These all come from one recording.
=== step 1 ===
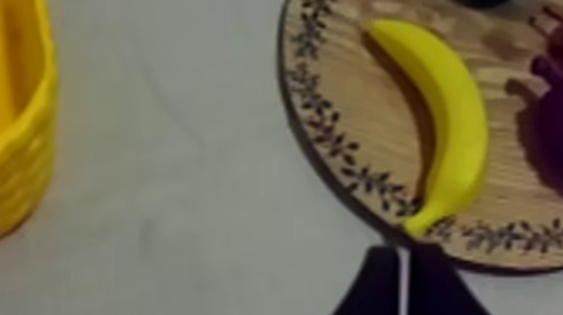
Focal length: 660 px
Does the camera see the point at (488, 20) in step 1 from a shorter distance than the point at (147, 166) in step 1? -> No.
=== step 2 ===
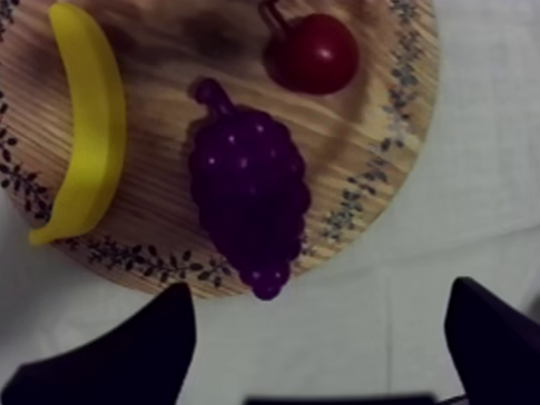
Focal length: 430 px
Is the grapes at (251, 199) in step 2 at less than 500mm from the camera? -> Yes.
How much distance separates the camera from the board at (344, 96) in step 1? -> I'd say 439mm.
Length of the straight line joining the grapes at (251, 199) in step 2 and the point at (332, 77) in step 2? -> Roughly 84mm in a straight line.
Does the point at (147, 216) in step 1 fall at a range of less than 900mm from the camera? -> Yes.
